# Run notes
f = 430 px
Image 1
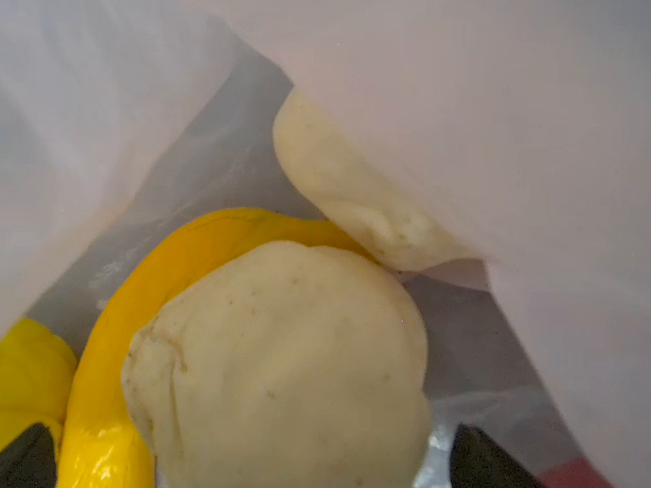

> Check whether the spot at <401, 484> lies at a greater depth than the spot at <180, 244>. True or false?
false
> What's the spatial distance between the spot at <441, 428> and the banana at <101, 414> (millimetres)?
My estimate is 107 mm.
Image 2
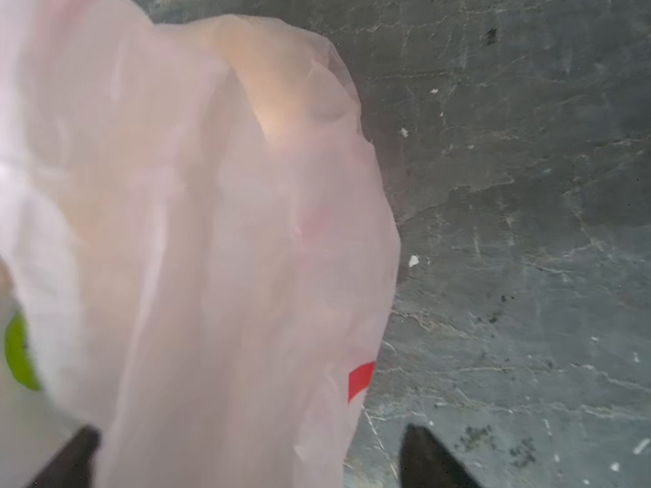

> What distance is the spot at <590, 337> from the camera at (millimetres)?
The spot at <590, 337> sits about 217 mm away.
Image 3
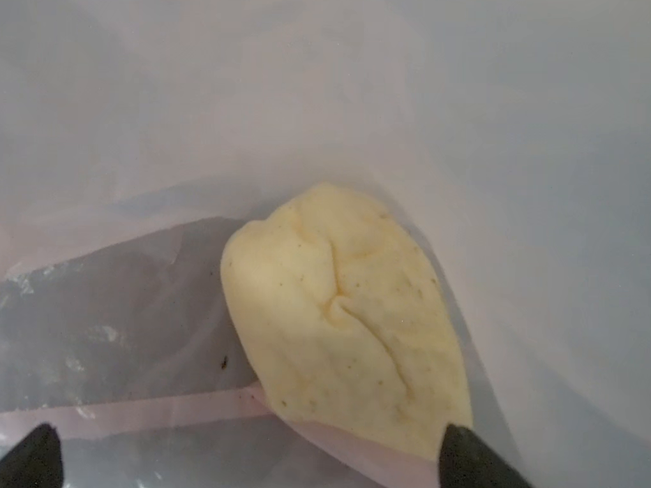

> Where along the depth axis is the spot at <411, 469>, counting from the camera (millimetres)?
175 mm.
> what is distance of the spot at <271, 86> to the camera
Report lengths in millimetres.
It's about 192 mm away.
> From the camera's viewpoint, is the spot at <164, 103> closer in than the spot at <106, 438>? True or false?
false
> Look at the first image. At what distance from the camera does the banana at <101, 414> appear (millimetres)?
Somewhere near 134 mm.
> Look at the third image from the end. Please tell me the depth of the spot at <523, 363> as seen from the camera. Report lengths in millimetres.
The spot at <523, 363> sits about 140 mm away.
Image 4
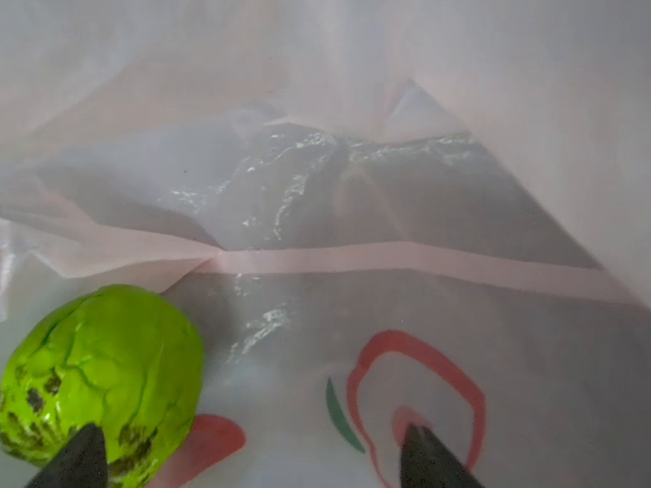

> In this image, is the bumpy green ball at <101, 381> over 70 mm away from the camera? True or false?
true
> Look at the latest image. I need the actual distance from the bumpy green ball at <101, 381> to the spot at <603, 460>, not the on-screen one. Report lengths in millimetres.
Roughly 164 mm in a straight line.
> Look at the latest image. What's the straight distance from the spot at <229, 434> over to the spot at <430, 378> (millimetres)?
It's about 86 mm.
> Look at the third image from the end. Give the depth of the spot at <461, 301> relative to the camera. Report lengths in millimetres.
It's about 236 mm away.
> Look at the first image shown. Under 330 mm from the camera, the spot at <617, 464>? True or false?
true
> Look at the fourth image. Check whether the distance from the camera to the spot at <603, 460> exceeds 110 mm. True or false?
true
